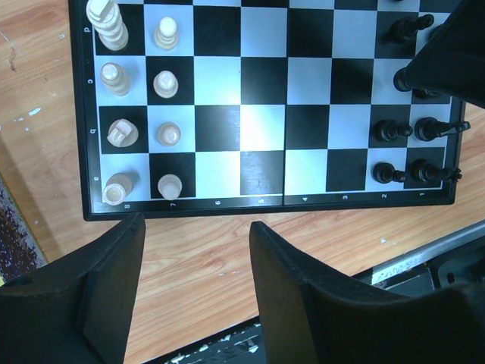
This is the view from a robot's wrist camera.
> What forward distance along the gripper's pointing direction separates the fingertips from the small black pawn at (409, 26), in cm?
14.5 centimetres
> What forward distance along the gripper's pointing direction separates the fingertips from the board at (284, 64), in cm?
12.5 centimetres
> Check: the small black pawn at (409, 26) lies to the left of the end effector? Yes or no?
no
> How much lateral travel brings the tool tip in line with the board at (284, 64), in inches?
right: 2.3 inches
